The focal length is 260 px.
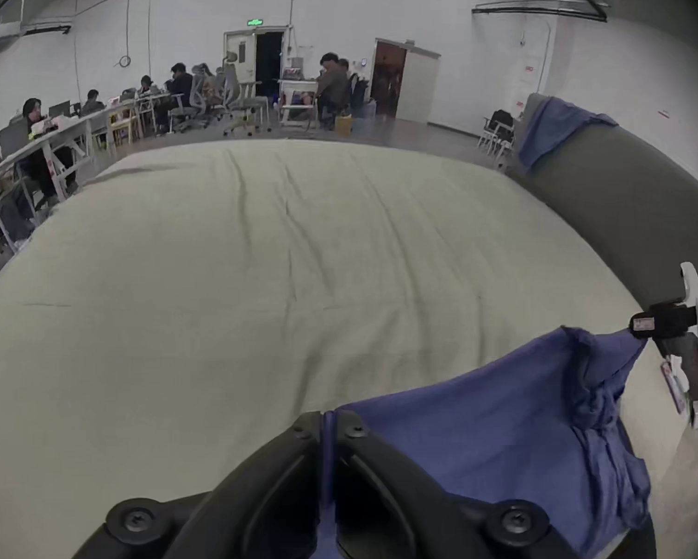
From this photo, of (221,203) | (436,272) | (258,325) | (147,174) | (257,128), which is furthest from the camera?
(257,128)

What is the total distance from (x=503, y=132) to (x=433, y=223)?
20.834 ft

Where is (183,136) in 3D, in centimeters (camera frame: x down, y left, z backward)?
(-228.4, 247.7, -316.3)

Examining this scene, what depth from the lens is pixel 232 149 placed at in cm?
88.7

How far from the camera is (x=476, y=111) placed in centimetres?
606.8

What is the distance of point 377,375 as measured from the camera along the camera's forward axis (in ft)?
0.983

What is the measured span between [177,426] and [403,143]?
444.3 centimetres

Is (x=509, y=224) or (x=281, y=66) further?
(x=281, y=66)

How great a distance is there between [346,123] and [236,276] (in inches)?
144.71

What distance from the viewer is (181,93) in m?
2.934

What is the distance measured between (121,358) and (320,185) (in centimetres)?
60.1

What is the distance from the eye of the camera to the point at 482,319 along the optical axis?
0.397 metres

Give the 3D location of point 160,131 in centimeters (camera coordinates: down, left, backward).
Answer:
(-263.6, 313.8, -331.2)

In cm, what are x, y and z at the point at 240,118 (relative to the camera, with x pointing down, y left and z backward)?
(-237.0, 150.7, -317.8)

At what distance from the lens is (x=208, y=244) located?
43.5cm

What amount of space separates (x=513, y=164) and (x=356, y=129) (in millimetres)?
3615

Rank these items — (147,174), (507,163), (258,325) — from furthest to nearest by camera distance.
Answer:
(507,163)
(147,174)
(258,325)

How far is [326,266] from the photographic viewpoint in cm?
43.1

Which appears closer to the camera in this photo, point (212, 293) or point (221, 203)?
point (212, 293)

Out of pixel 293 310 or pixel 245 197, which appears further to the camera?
pixel 245 197

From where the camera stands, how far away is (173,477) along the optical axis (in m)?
0.169

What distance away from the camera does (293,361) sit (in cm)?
29.6

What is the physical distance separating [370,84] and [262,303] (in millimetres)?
7078
